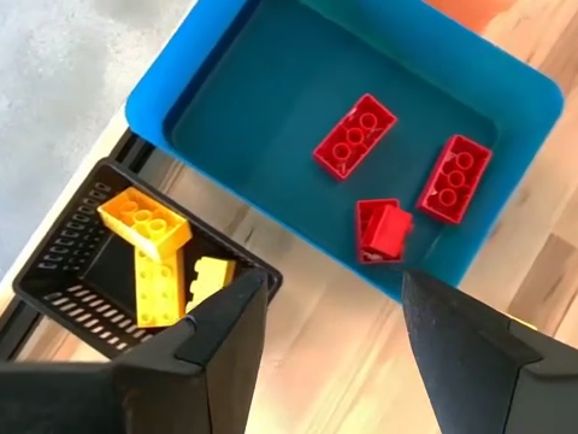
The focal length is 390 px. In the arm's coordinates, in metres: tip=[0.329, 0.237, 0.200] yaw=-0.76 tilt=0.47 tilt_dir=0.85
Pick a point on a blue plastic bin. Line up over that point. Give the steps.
Blue plastic bin: at (267, 65)
Where the gripper would land: (325, 275)
Gap right in the image ≈ -0.049 m
Gap up in the image ≈ 0.177 m
Image right, in the arm's axes = (cos(yaw), sin(yaw)) = (cos(-0.76), sin(-0.76)) = (0.725, -0.689)
Image up, in the arm's axes = (-sin(yaw), cos(yaw)) = (0.689, 0.725)
Move = gap right * image right + gap up * image up = -0.049 * (0.725, -0.689) + 0.177 * (0.689, 0.725) = (0.086, 0.162) m
New position = tip + move = (0.329, 0.237) + (0.086, 0.162) = (0.415, 0.399) m
Length of the move = sqrt(0.086^2 + 0.162^2) = 0.183 m
Lined up before the move (within 0.02 m)? 0.183 >= 0.02, so no
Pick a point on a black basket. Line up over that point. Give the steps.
Black basket: at (75, 282)
Where the gripper would land: (325, 275)
Gap right in the image ≈ -0.200 m
Gap up in the image ≈ -0.006 m
Image right, in the arm's axes = (cos(yaw), sin(yaw)) = (cos(-0.76), sin(-0.76)) = (0.725, -0.689)
Image up, in the arm's axes = (-sin(yaw), cos(yaw)) = (0.689, 0.725)
Move = gap right * image right + gap up * image up = -0.200 * (0.725, -0.689) + (-0.006) * (0.689, 0.725) = (-0.149, 0.133) m
New position = tip + move = (0.329, 0.237) + (-0.149, 0.133) = (0.180, 0.370) m
Length of the move = sqrt((-0.149)^2 + 0.133^2) = 0.200 m
Lined up before the move (within 0.02 m)? 0.200 >= 0.02, so no
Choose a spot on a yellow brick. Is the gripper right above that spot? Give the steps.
Yellow brick: at (143, 222)
Where the gripper would land: (325, 275)
Gap right in the image ≈ -0.134 m
Gap up in the image ≈ 0.039 m
Image right, in the arm's axes = (cos(yaw), sin(yaw)) = (cos(-0.76), sin(-0.76)) = (0.725, -0.689)
Image up, in the arm's axes = (-sin(yaw), cos(yaw)) = (0.689, 0.725)
Move = gap right * image right + gap up * image up = -0.134 * (0.725, -0.689) + 0.039 * (0.689, 0.725) = (-0.070, 0.121) m
New position = tip + move = (0.329, 0.237) + (-0.070, 0.121) = (0.259, 0.358) m
Length of the move = sqrt((-0.070)^2 + 0.121^2) = 0.140 m
Lined up (within 0.02 m)? 0.140 >= 0.02, so no
